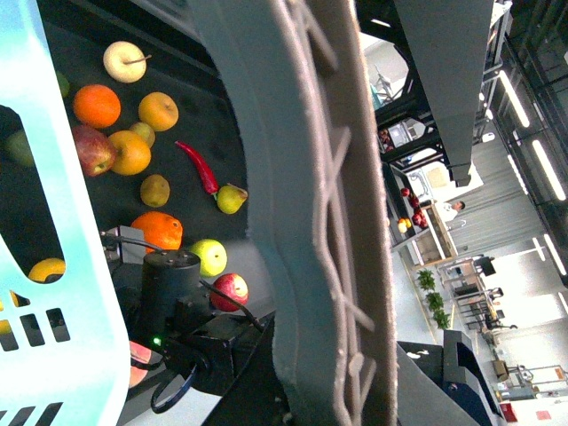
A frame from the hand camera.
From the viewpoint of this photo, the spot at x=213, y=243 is 0.732 m away.
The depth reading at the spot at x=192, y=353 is 0.319 m.
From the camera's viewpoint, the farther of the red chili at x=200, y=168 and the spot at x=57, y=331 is the red chili at x=200, y=168.
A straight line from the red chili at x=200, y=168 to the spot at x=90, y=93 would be 0.305 m long.
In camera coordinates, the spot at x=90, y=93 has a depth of 0.604 m.
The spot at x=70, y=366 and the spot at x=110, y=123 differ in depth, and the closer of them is the spot at x=70, y=366.
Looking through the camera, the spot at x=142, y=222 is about 0.615 m away.
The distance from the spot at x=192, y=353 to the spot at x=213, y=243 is 0.423 m.
